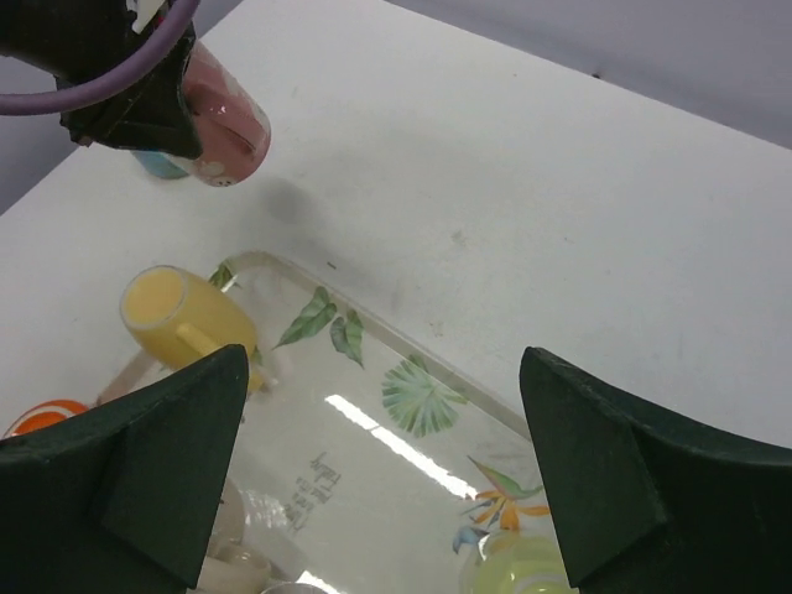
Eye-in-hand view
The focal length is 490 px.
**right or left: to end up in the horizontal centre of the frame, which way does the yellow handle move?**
right

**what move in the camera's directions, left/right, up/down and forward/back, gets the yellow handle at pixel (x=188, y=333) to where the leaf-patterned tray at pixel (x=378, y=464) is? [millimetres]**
right 142 mm, down 108 mm and forward 25 mm

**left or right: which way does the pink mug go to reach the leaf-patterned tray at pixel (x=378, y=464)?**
right

